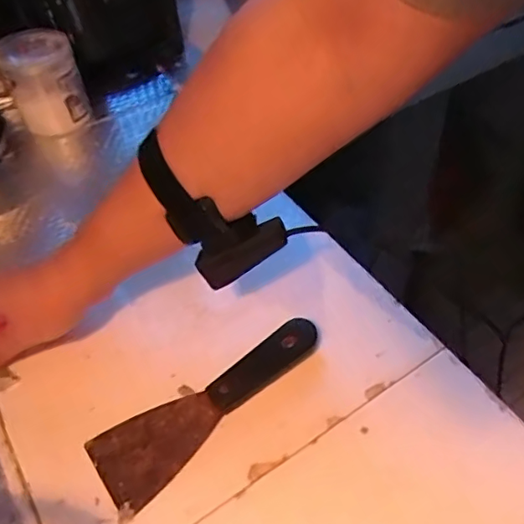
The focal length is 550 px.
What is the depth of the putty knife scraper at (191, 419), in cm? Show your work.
Edge pixels: (95, 470), (318, 337)
Physical size ~ 20.5 cm
Apparent size = sqrt((318 - 95)**2 + (470 - 337)**2) = 260 px
Distance from the camera = focal length * physical size / apparent size = 550 * 20.5 / 260 = 43.4 cm
